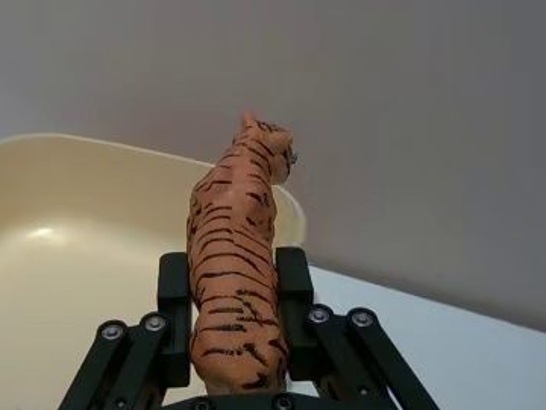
is the spot at pixel column 46, row 46 further away than 0.3 meters from cam
Return JSON.

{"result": true}

is the spot at pixel column 361, row 40 further away than 0.2 meters from cam
Return JSON.

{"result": true}

is the spot at pixel column 425, row 375 further away than 0.25 meters from cam
Return JSON.

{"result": true}

is the spot at pixel column 446, row 29 further away than 0.4 meters from cam
Return JSON.

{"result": false}

is the spot at pixel column 216, row 132 further away than 0.2 meters from cam
Return JSON.

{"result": true}

is the spot at pixel column 205, row 205 further away than 0.1 meters from cam
Return JSON.

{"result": true}

